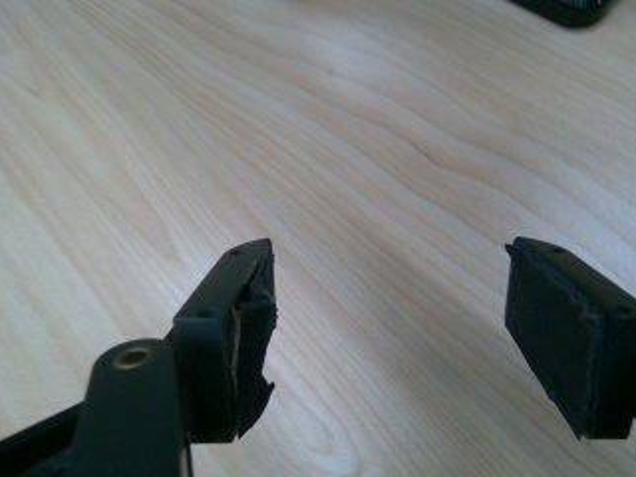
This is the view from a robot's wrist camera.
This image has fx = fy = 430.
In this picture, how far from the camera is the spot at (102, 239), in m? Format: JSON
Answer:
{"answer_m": 0.210}
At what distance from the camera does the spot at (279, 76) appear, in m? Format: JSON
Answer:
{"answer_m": 0.210}
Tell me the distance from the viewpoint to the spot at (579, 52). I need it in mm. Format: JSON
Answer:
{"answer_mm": 169}
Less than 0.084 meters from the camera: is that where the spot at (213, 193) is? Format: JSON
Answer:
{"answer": false}
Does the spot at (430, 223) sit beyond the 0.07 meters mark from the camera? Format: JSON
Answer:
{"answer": true}
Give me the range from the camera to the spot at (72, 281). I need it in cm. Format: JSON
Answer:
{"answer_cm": 20.8}
